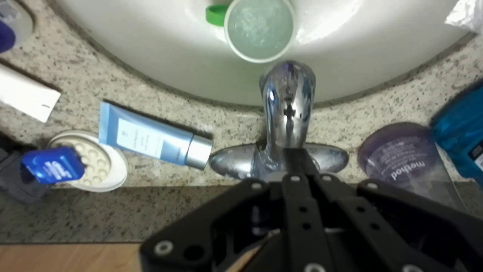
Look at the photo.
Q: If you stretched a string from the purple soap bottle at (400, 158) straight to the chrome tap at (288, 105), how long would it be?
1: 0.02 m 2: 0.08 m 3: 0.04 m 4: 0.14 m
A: 4
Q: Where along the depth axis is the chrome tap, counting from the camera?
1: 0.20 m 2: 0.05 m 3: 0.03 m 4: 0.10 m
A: 1
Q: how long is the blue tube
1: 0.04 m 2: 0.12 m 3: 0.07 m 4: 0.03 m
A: 2
